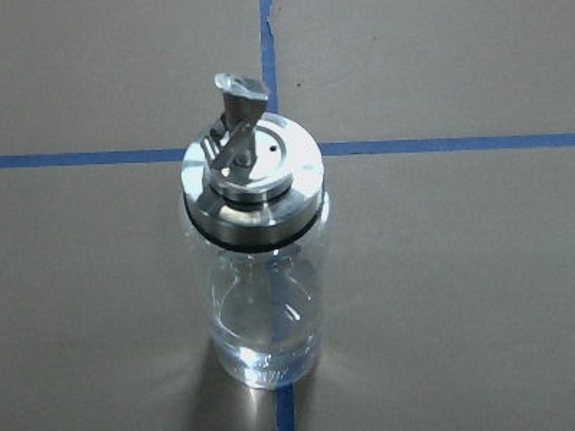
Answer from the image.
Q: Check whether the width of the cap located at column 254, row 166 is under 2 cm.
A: no
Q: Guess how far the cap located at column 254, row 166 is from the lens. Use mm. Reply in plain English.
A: The estimated depth of the cap located at column 254, row 166 from the camera is 227 mm.
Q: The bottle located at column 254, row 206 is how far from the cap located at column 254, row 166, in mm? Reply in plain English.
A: The distance from the cap located at column 254, row 166 to the bottle located at column 254, row 206 is 14 mm.
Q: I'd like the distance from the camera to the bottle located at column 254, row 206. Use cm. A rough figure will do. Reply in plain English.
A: In this image, the depth of the bottle located at column 254, row 206 is roughly 23 cm.
